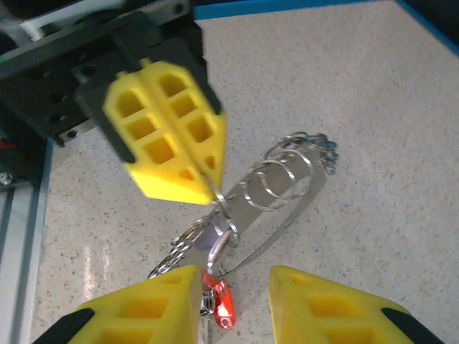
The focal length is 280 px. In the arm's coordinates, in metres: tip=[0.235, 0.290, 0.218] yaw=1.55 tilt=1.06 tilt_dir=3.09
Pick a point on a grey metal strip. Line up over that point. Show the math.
Grey metal strip: pixel (23, 206)
Going straight down, the gripper lands at: (224, 335)
Error right in the image: about -0.243 m
Error up in the image: about 0.135 m
Image right, in the arm's axes = (cos(yaw), sin(yaw)) = (cos(1.55), sin(1.55)) = (0.021, 1.000)
Image up, in the arm's axes = (-sin(yaw), cos(yaw)) = (-1.000, 0.021)
Move = error right * image right + error up * image up = -0.243 * (0.021, 1.000) + 0.135 * (-1.000, 0.021) = (-0.140, -0.240) m
Target = tip + move = (0.235, 0.290) + (-0.140, -0.240) = (0.095, 0.050) m
Distance to move = sqrt((-0.140)^2 + (-0.240)^2) = 0.278 m
Lined up already (within 0.02 m)? 0.278 >= 0.02, so no
